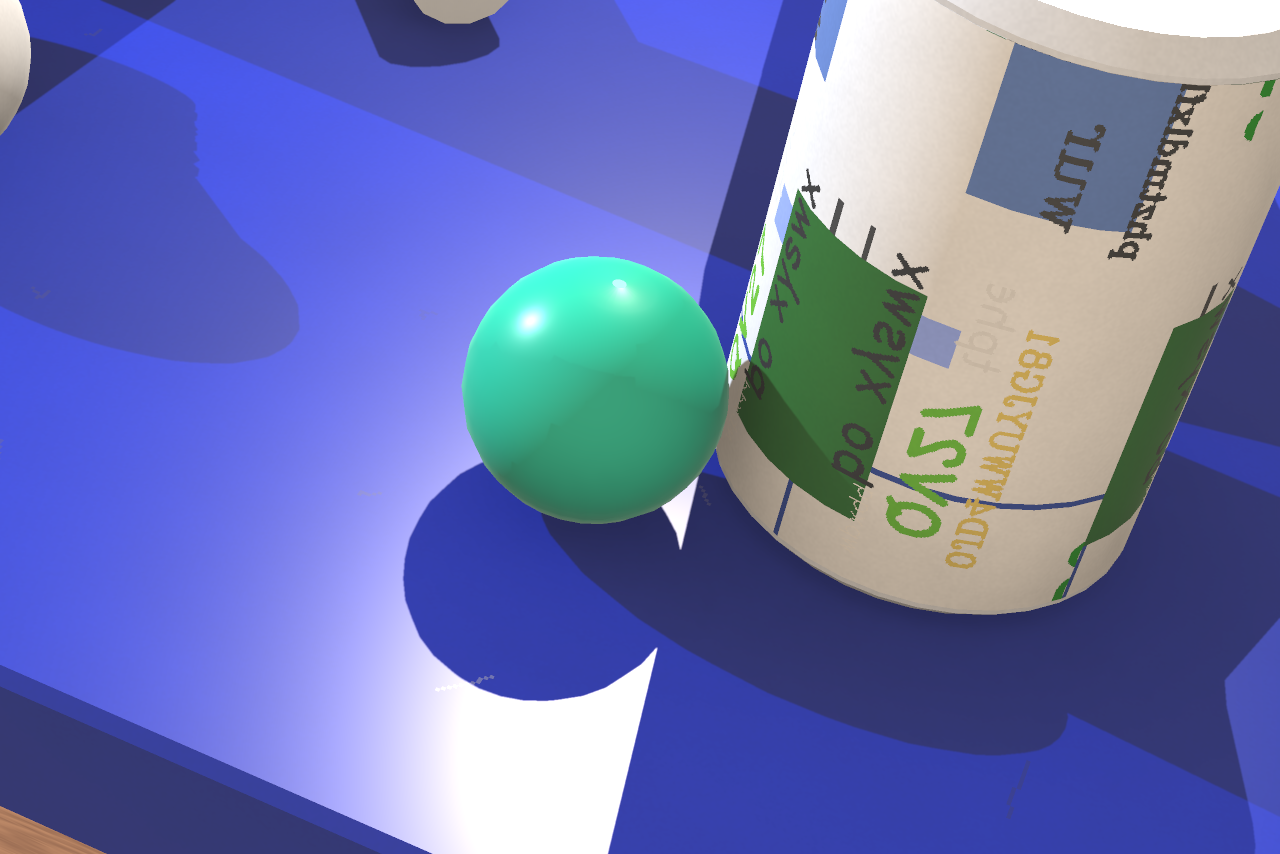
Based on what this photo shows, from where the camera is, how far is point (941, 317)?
13.63 inches

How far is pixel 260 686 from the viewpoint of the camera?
1.136 ft

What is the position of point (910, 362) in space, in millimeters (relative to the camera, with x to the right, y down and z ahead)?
(40, -10, 353)

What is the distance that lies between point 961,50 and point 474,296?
0.13 m

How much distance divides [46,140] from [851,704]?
0.617ft

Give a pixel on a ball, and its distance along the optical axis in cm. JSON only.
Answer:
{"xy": [595, 390], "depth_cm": 35.8}

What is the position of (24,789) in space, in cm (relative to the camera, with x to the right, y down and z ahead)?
(-9.2, 5.4, 35.1)

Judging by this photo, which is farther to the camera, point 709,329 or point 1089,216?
point 709,329

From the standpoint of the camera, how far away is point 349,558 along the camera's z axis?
37.0cm

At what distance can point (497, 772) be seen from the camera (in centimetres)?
34.2

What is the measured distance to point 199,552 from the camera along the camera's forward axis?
1.198ft

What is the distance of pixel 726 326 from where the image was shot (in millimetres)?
435

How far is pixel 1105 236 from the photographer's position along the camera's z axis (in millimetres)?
333

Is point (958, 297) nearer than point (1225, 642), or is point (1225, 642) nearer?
point (958, 297)

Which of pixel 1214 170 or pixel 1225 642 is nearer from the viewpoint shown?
pixel 1214 170

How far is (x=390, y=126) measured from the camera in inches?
18.31

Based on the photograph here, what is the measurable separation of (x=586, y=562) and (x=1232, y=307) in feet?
0.54

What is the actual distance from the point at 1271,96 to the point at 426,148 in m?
0.19
